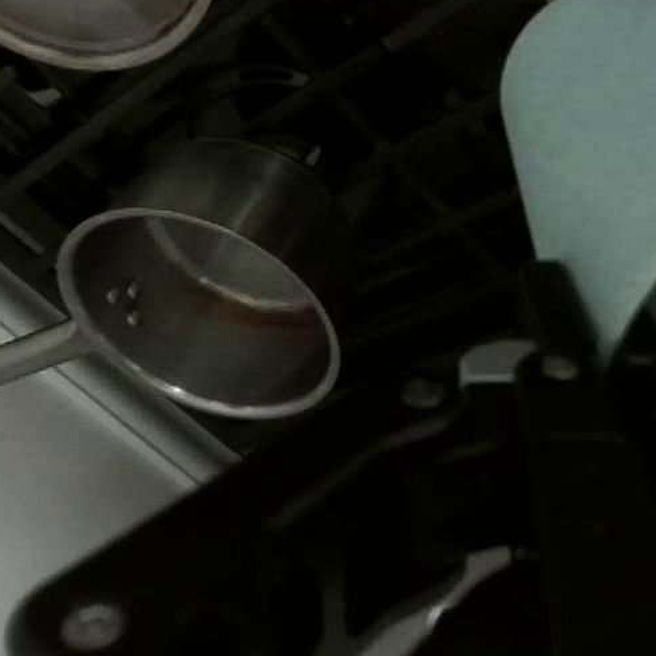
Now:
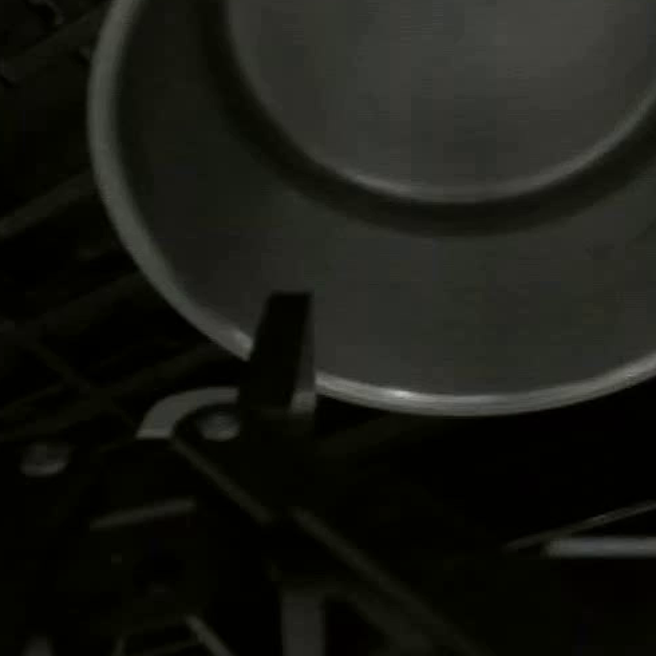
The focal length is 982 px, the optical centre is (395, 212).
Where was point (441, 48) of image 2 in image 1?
out of view
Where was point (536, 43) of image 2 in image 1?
out of view
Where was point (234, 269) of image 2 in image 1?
hidden
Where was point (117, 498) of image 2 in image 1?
on the gripper
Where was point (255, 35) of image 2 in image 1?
out of view
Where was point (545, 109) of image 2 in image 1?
out of view
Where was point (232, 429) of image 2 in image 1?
on the gripper
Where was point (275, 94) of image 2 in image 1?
out of view
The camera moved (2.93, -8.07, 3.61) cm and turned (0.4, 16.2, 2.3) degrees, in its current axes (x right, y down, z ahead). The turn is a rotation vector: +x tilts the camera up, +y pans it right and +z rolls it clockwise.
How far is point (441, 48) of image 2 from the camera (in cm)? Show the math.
In image 1: out of view, so can't triangulate
Depth ≈ 33.6 cm
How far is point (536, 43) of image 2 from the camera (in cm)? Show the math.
In image 1: out of view, so can't triangulate
Depth ≈ 33.4 cm
